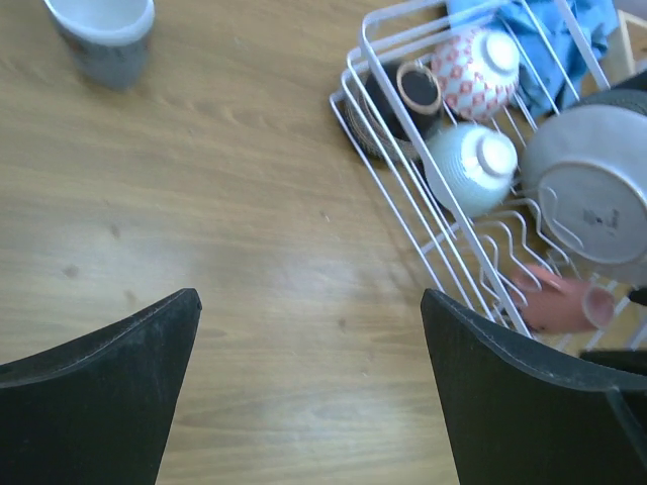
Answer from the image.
> Hit the red-patterned bowl at [475, 66] from its right side, as seen in the image: would it move toward the picture's middle?
yes
> With image rows numbered from the top starting at zero, is the row number of the cup smaller than that of the mug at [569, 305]?
yes
> If the robot must leave behind whichever item appears nearer the top of the photo, which of the cup or the mug does it take?
the mug
> A helper must lay a rope straight from the camera to one object. Which requires the shortest rope, the cup or the mug?
the cup
> To crop this photo so the cup stays in but the mug is cut off, which side should I trim from, right or left?
right
> Nudging the cup sideways with fingers on its left side in the camera's view: away from the gripper or toward the gripper?
toward the gripper
